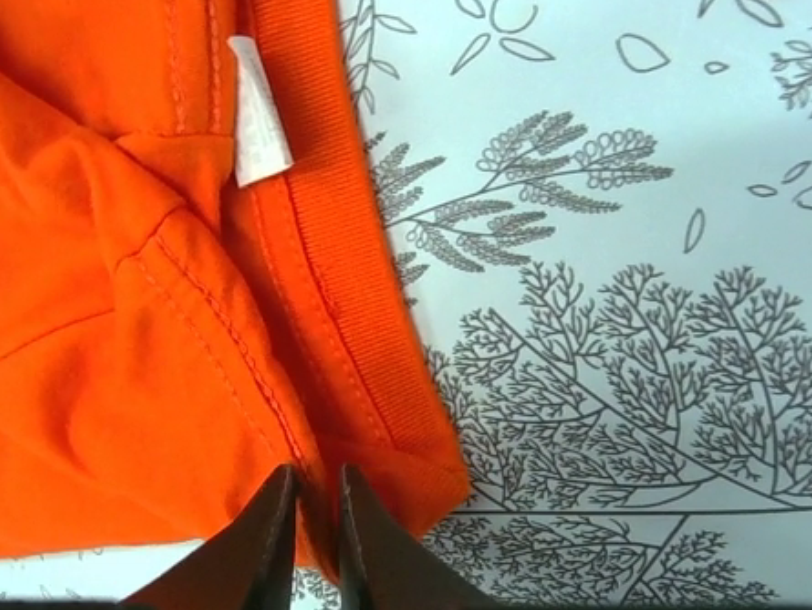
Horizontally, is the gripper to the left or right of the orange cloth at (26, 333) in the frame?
right
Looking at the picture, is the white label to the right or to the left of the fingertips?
left
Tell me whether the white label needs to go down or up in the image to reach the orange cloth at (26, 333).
down
